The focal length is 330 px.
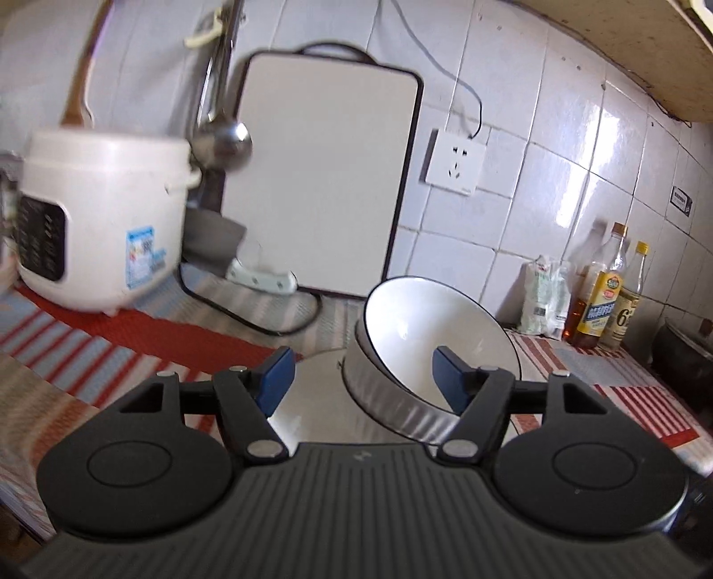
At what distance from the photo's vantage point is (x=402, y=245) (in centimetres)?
54.2

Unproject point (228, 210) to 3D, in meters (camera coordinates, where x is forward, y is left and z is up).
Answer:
(0.469, 0.198, 0.098)

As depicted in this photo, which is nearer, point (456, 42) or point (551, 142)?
point (456, 42)

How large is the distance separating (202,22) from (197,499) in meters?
0.622

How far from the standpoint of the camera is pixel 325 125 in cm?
44.5

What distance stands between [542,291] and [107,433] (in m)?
0.624

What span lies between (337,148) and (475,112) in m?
0.232

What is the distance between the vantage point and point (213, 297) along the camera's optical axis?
42.0 centimetres

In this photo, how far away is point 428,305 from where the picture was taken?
0.247 metres

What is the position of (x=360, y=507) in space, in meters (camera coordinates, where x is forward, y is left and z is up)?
(0.046, 0.000, -0.039)

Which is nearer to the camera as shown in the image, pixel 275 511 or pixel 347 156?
pixel 275 511

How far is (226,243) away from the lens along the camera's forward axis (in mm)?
472

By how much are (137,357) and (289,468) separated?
12.03 inches

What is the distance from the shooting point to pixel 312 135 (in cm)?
44.8

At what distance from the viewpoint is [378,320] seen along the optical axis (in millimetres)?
212

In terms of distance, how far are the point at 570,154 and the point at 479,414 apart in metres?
0.599

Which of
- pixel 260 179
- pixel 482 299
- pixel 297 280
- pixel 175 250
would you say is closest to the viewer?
pixel 175 250

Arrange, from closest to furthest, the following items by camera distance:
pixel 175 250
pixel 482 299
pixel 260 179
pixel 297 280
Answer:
1. pixel 175 250
2. pixel 260 179
3. pixel 297 280
4. pixel 482 299

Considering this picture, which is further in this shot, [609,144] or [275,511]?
[609,144]

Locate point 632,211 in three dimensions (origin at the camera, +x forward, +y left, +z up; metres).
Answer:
(0.523, -0.583, 0.137)

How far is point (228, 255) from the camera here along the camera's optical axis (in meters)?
0.475

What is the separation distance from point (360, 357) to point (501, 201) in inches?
17.55

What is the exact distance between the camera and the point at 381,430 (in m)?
0.170
